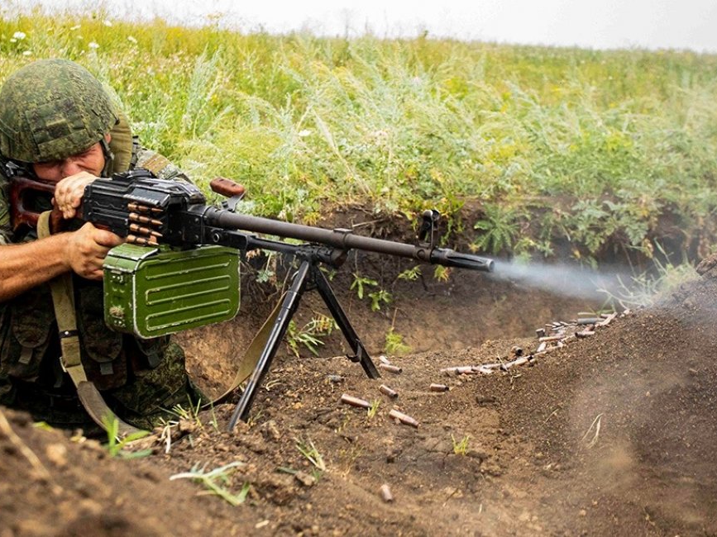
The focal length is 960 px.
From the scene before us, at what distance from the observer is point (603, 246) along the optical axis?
7.33 metres

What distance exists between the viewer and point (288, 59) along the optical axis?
29.6 feet

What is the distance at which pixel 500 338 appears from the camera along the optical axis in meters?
6.95

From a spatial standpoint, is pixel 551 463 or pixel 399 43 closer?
pixel 551 463

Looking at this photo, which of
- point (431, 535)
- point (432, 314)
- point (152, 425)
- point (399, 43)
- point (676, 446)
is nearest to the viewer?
point (431, 535)

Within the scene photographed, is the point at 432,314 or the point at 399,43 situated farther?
the point at 399,43

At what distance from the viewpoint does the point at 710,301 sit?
4.69 metres

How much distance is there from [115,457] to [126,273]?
4.32ft

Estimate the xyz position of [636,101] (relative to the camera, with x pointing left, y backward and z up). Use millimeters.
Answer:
(-2868, -9854, 1728)

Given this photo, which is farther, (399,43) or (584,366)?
(399,43)

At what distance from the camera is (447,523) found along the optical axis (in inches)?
134

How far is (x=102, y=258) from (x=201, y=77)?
3.97m

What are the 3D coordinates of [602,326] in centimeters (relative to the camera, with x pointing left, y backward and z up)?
(-131, -515, -31)

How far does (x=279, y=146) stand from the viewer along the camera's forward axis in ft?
22.2

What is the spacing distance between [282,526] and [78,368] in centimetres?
193

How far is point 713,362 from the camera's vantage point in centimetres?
430

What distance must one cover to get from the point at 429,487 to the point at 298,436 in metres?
0.56

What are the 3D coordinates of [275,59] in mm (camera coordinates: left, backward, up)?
(768, -8897, 1948)

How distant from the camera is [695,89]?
370 inches

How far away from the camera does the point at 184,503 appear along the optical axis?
2.56 m

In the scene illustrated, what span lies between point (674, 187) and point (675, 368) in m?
3.61

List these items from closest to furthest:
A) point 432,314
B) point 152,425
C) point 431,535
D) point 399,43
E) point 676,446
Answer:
point 431,535, point 676,446, point 152,425, point 432,314, point 399,43

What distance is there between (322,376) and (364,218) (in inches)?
88.4
